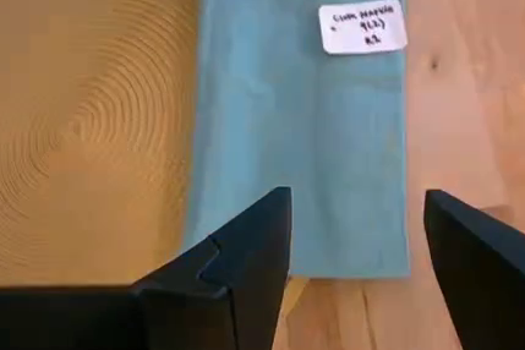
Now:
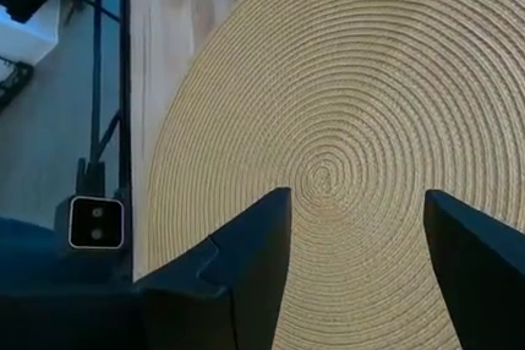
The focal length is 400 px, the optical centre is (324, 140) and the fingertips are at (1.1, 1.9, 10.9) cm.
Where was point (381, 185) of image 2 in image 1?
[125, 133]
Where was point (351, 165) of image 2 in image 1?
[100, 116]
